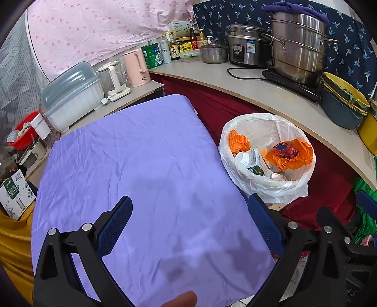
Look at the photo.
So how far away from us is the purple cloth at pixel (146, 160) in this picture? Use a full sentence.
Answer: In this image, the depth of the purple cloth at pixel (146, 160) is roughly 35.6 cm.
Work out whether the point at (109, 226) or the carton at pixel (258, 163) is the more distant one. Use a full sentence.
Answer: Between the point at (109, 226) and the carton at pixel (258, 163), the one lying at greater depth is the carton at pixel (258, 163).
Check whether the distance from the camera to the point at (73, 146) is below 100 cm. Reply YES or NO.
Answer: YES
How far into the scene is the point at (198, 137), counting from the camera? Use a full sentence.
Answer: The depth of the point at (198, 137) is 39.3 cm.
